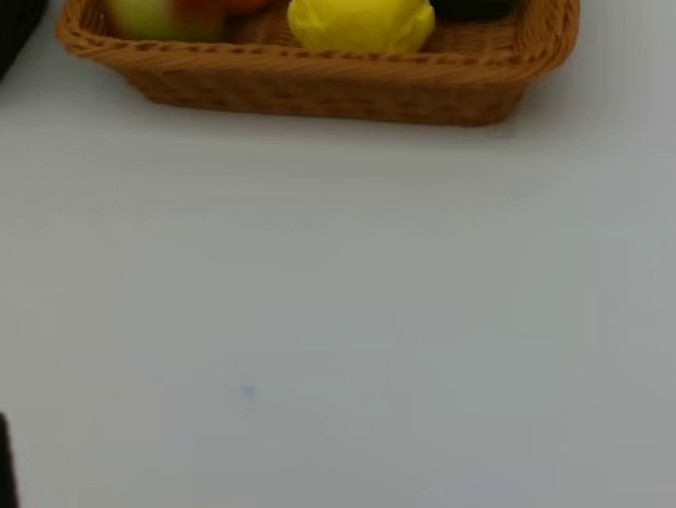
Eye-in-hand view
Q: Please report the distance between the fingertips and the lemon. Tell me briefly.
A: 17.3 inches away.
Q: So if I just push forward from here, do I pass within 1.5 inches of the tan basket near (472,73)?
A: no
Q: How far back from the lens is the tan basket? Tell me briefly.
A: 19.2 inches.
